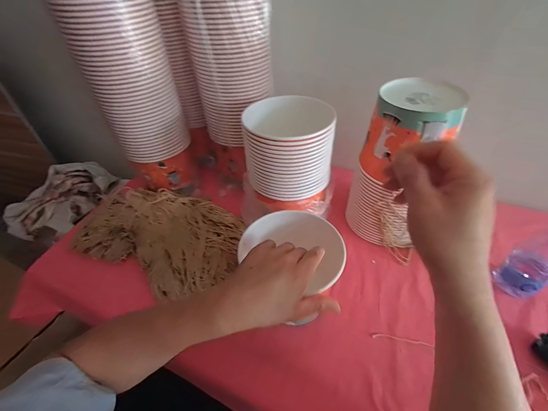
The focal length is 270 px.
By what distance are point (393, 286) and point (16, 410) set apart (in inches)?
20.95

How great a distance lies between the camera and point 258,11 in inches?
19.10

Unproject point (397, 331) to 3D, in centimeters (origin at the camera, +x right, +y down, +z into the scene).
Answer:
(20.6, 21.0, 45.3)

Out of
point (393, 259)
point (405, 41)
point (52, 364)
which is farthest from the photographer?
point (405, 41)

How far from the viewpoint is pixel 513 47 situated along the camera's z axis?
1.829 feet

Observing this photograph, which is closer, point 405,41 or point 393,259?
point 393,259

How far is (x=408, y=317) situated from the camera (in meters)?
0.467

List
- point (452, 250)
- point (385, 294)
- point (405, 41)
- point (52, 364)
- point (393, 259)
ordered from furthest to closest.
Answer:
point (405, 41) > point (393, 259) > point (385, 294) > point (52, 364) > point (452, 250)

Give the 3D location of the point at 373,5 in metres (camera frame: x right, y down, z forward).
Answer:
(0.233, -0.469, 0.637)

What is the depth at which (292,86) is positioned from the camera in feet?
2.299

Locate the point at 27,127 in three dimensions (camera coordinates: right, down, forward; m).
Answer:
(-1.078, -0.341, 1.189)

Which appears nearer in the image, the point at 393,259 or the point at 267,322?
the point at 267,322

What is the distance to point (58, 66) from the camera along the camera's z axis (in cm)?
118.7

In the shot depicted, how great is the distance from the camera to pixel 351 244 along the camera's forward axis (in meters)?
0.583

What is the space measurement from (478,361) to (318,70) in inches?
26.42

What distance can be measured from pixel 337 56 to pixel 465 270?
626 millimetres

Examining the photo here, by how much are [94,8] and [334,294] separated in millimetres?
613

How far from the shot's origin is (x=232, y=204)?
0.689 meters

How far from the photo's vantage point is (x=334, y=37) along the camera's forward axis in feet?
2.180

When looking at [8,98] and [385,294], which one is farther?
[8,98]

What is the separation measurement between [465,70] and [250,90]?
1.617 ft

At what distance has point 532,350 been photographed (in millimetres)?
414

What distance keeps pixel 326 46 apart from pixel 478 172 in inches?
22.50
